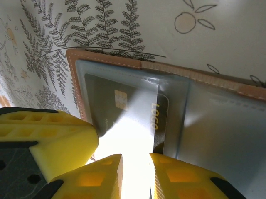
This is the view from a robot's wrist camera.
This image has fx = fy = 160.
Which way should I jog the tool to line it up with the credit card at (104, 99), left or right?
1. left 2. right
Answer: 1
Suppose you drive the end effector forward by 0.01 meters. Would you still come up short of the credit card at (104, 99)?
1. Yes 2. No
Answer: 1
